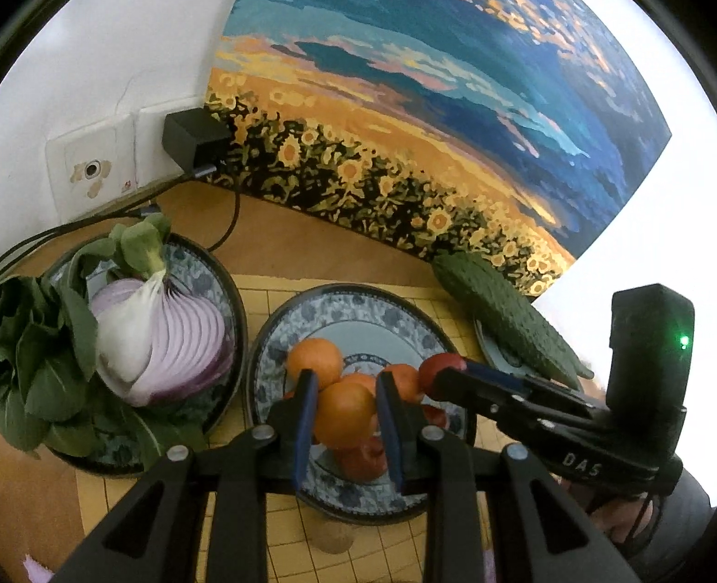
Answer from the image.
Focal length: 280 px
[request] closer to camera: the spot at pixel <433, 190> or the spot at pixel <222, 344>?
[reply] spot at pixel <222, 344>
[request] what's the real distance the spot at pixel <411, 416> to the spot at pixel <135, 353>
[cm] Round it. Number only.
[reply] 12
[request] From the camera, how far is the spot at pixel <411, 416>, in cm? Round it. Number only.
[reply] 9
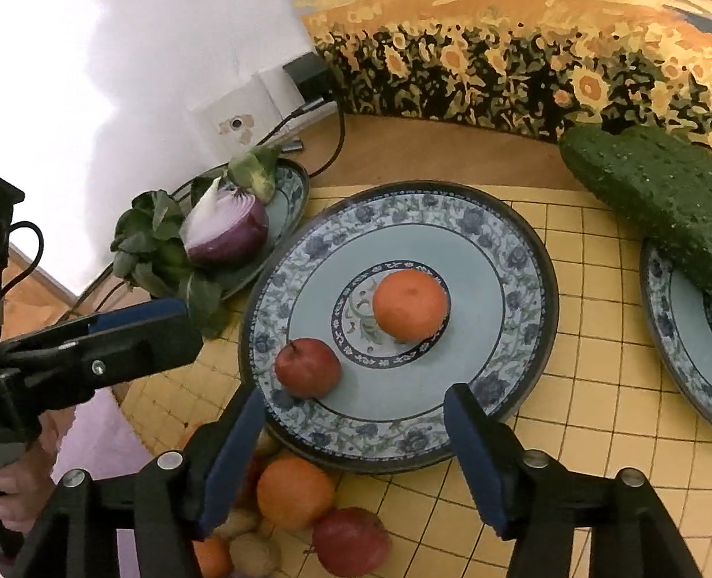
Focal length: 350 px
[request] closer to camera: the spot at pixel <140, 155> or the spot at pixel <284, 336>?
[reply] spot at pixel <284, 336>
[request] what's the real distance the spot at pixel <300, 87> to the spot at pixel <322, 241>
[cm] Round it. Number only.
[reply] 17
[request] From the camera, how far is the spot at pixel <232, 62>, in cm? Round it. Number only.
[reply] 31
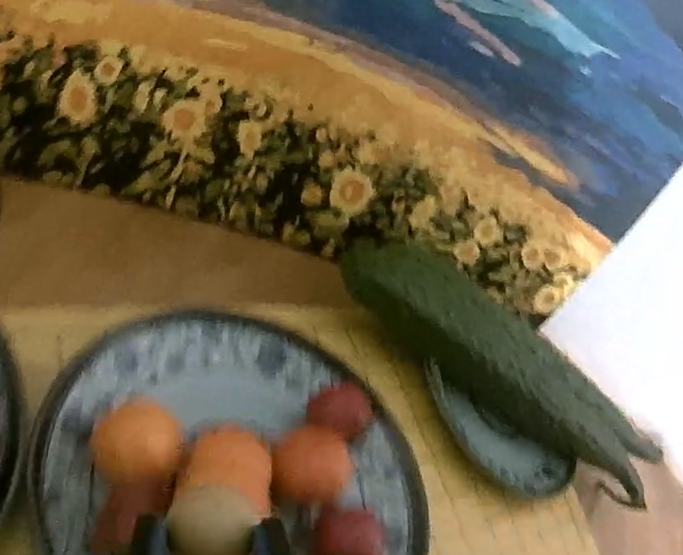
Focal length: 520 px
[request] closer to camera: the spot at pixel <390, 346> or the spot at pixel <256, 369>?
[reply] spot at pixel <256, 369>
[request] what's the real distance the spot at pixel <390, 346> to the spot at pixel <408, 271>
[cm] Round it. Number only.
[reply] 6
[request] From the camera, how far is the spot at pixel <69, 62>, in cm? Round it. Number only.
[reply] 24
